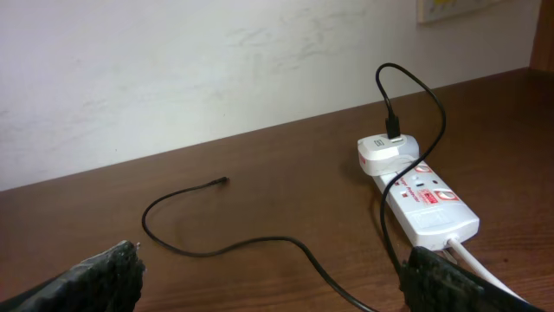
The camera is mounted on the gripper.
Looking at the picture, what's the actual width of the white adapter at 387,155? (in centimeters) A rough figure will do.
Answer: About 5 cm, judging by the image.
